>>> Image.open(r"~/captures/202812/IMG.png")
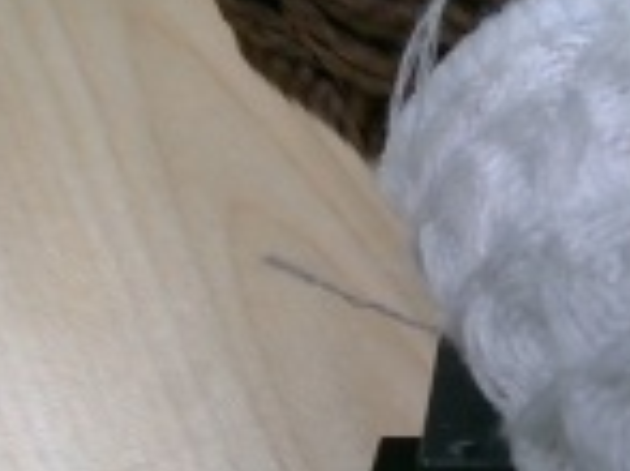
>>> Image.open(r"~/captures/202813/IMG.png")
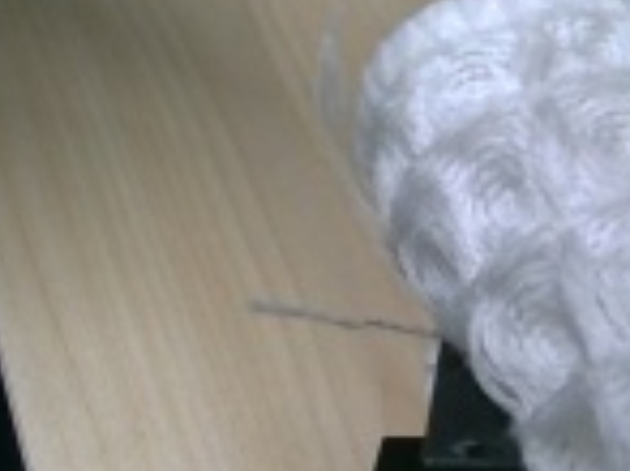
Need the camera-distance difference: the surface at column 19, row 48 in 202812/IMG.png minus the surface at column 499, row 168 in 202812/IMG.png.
~3.7 in
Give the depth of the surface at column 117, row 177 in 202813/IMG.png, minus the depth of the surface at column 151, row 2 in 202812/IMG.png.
2.5 in
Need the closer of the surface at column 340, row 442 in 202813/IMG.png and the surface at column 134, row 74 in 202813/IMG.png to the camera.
the surface at column 340, row 442 in 202813/IMG.png
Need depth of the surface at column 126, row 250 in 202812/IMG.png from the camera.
~5.6 in
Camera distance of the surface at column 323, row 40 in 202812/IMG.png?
~5.2 in
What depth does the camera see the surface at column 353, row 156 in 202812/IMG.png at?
~5.8 in
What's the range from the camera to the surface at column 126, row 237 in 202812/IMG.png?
~5.7 in
